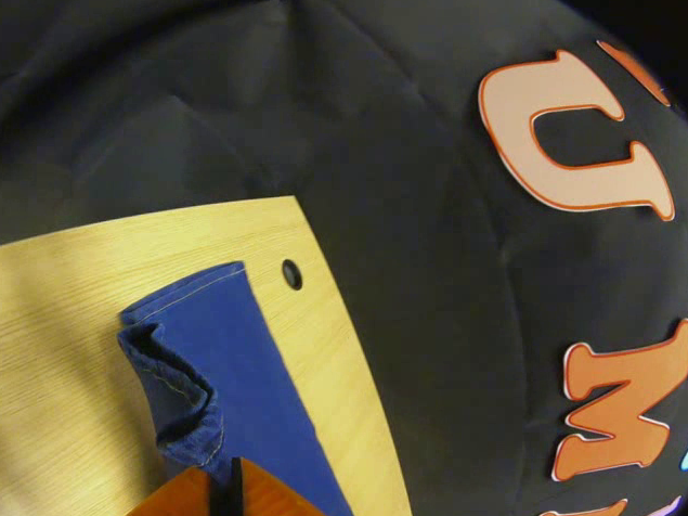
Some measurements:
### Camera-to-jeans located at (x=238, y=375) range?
Somewhere near 36.5 cm.

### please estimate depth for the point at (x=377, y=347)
The camera is 66.5 cm from the point at (x=377, y=347).

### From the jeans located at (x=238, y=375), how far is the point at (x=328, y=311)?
Roughly 27.5 cm.

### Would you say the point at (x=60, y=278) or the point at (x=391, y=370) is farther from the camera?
The point at (x=391, y=370) is more distant.

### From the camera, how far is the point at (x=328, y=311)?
Estimated at 62.0 cm.

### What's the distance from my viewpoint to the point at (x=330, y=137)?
The point at (x=330, y=137) sits about 56.3 cm away.

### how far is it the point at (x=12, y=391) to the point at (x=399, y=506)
I get 87.8 cm.

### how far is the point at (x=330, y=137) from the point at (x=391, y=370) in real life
About 50.4 cm, straight-line.

